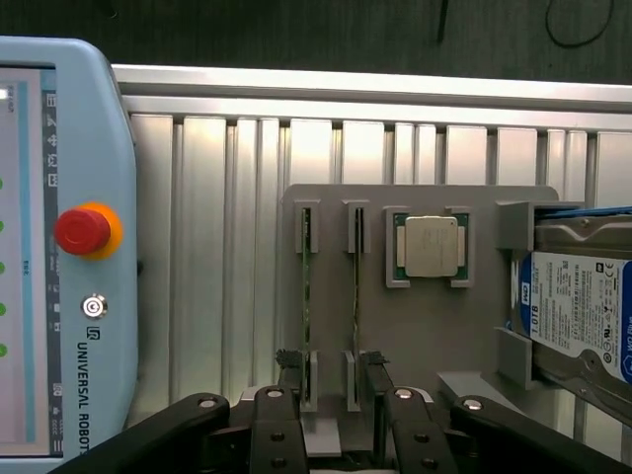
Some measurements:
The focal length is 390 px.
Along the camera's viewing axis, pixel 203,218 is 29.2 cm out.
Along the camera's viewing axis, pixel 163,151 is 28.9 cm out.
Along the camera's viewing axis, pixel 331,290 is 28.8 cm out.
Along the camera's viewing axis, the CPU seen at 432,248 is 27.6 cm out.
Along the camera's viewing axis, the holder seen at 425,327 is 29.1 cm out.
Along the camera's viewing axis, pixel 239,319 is 29.5 cm out.
